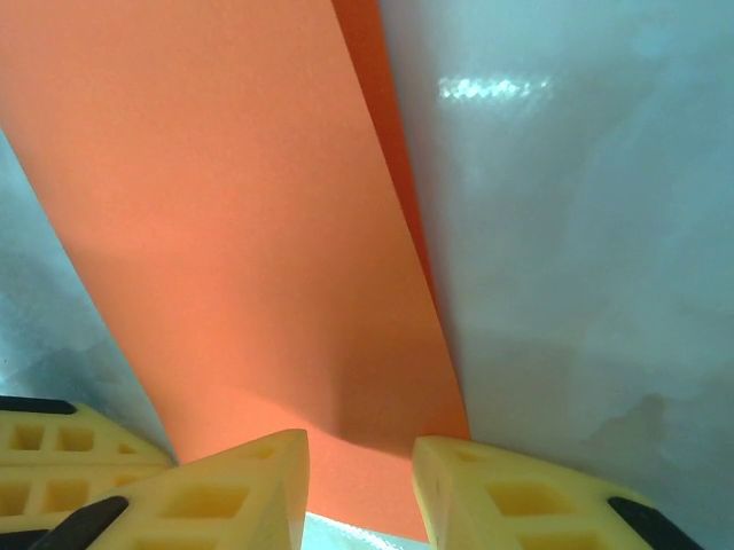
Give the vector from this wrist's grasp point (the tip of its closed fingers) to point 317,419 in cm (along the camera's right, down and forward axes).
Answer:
(-1.2, -0.5, 0.5)

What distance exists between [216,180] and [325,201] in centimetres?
2.5

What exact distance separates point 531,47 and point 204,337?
89 millimetres

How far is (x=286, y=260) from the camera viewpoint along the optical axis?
8.5 cm

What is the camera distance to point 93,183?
10.4 centimetres

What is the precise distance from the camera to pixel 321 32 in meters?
0.064

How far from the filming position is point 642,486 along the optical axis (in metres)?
0.068

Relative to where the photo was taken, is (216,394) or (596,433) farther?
(216,394)

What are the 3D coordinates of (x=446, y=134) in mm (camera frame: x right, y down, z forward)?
(11, -20, 62)

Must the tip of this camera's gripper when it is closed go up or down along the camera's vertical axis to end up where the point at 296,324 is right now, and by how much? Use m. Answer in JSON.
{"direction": "up", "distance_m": 0.026}

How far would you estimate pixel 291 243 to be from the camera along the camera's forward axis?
8.3cm

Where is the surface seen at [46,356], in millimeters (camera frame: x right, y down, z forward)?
(-113, 27, 157)

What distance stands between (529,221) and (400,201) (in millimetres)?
19

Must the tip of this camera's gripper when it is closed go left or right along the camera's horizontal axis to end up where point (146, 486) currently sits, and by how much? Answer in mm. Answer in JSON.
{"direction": "left", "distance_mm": 34}

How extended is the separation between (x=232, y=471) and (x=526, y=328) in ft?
0.168

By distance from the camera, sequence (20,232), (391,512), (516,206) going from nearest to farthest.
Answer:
(516,206) → (391,512) → (20,232)

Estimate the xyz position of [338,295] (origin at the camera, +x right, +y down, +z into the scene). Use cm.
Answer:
(-0.5, 0.3, 8.2)

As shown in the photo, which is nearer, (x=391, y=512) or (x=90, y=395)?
(x=391, y=512)

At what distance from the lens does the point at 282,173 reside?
0.078 meters

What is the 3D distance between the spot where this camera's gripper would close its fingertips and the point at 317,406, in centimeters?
1.5

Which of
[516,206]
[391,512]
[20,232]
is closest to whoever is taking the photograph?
[516,206]

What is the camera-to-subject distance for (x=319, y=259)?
0.267 feet

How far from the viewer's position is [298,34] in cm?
6.6

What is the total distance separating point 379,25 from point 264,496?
67 millimetres

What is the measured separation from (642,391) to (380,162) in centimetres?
5.0

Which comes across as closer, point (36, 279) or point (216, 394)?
point (216, 394)

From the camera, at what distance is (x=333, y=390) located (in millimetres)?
92
